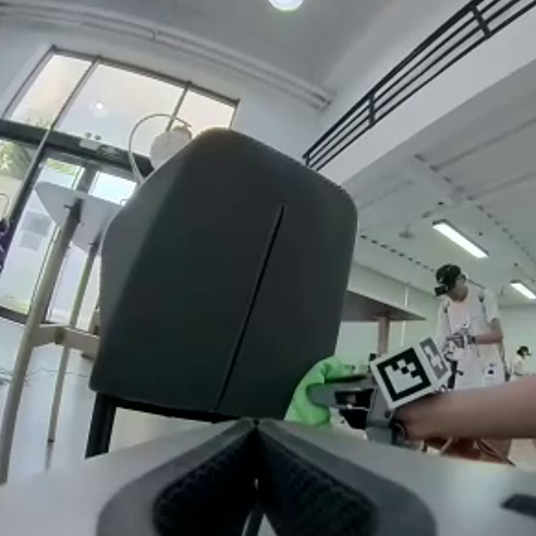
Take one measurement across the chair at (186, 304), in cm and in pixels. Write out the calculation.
Physical size ≈ 36.9 cm
Opposite edges: (101, 249), (297, 376)
Size in the image = sqrt((297 - 101)^2 + (376 - 249)^2) = 234 px
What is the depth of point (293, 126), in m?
4.482
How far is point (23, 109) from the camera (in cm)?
324.3
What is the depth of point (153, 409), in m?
0.412
